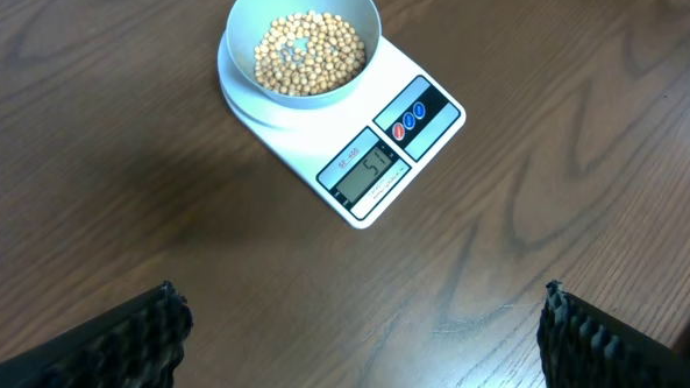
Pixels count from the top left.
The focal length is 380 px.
distance, fingertips to the scale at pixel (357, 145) (centimeters): 25.0
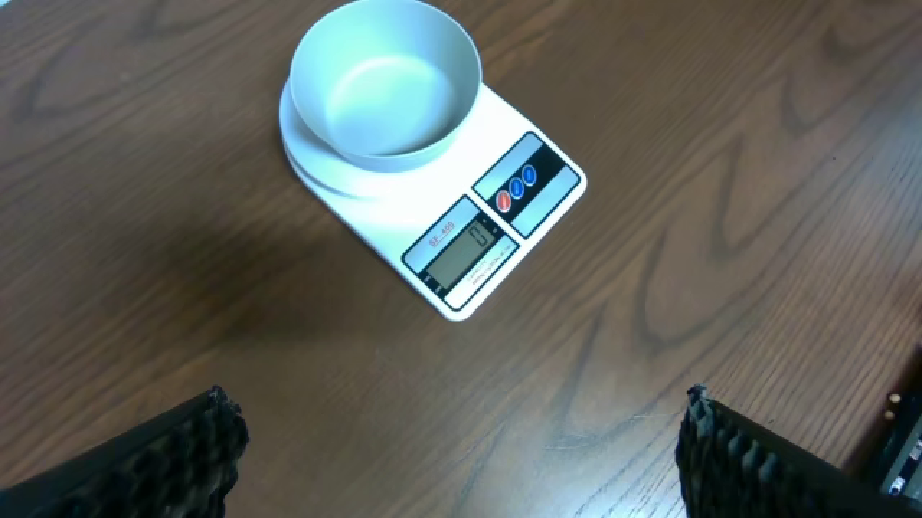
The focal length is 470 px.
distance, fingertips to the scale at pixel (453, 217) (centimeters): 24.9
